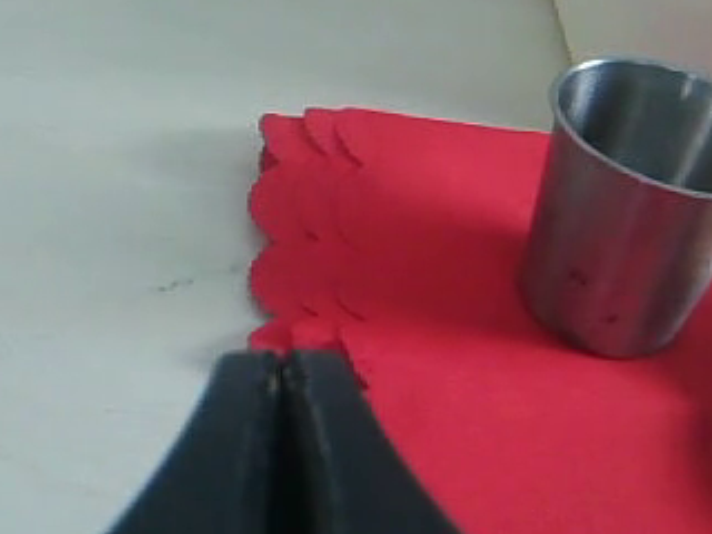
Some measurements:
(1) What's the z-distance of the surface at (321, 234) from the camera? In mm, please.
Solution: Roughly 388 millimetres.
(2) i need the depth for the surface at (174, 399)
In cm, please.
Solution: It's 33.1 centimetres away.
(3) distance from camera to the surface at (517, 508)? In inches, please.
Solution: I'd estimate 12.2 inches.
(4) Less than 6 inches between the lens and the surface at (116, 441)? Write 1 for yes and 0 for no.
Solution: 0
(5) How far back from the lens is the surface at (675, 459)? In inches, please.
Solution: The depth is 13.2 inches.
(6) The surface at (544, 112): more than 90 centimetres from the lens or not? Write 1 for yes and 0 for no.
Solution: 0
